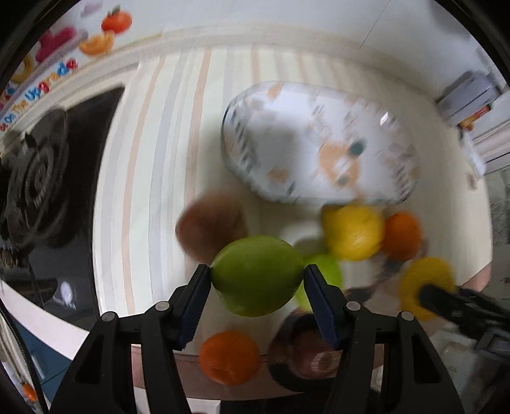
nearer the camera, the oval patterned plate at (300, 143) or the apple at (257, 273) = The apple
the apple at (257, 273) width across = 53 mm
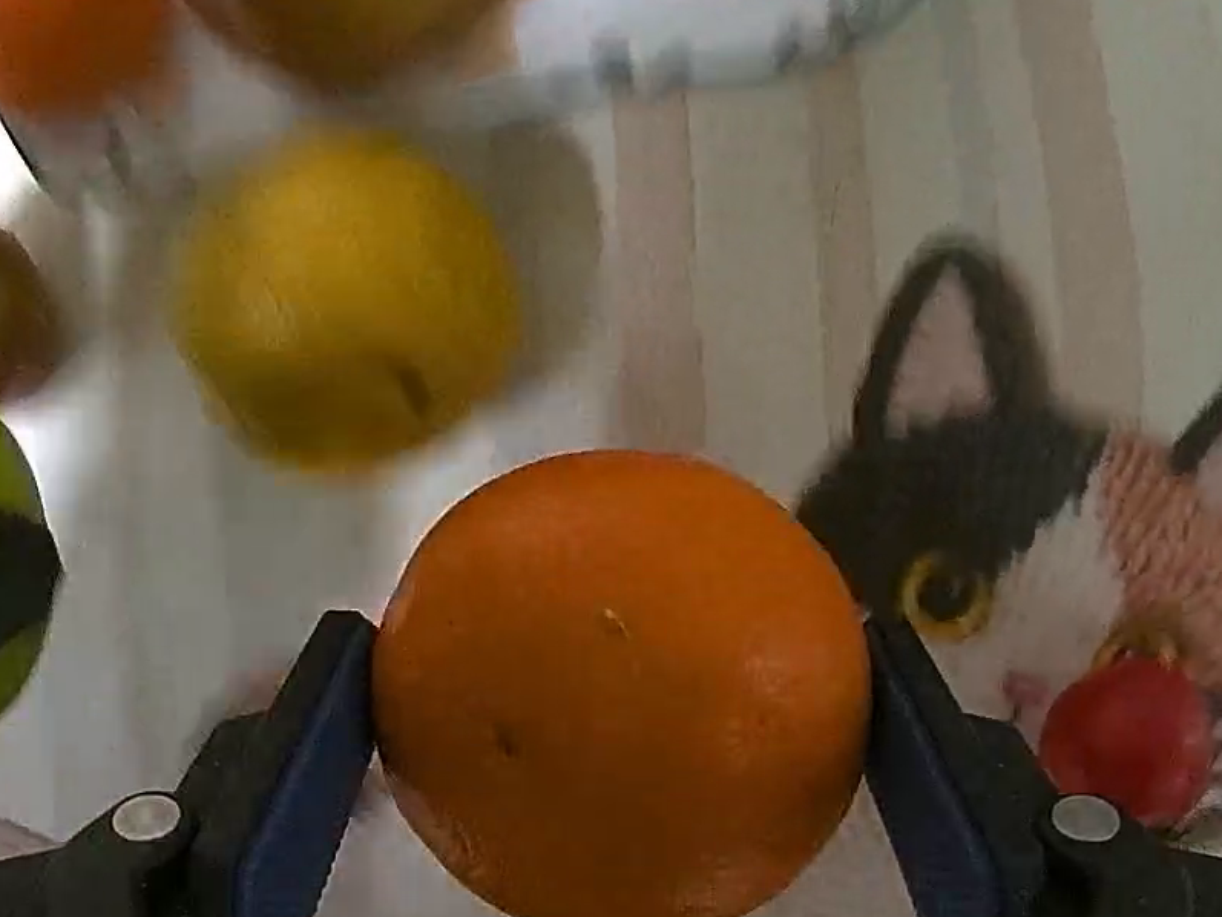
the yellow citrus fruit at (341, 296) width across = 52 mm
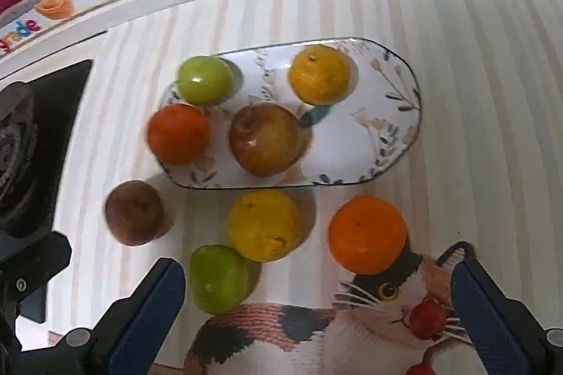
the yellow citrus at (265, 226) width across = 59 mm
